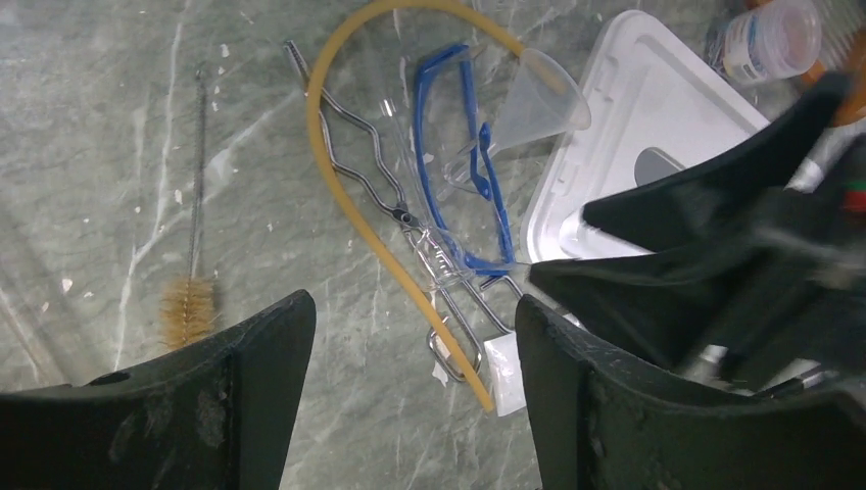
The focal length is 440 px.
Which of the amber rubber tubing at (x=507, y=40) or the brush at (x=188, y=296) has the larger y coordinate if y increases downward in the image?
the brush
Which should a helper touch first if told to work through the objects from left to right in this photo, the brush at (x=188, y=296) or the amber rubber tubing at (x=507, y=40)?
the brush
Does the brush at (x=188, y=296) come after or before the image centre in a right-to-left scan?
after
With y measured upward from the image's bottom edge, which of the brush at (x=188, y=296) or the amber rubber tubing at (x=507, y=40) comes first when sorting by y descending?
the amber rubber tubing
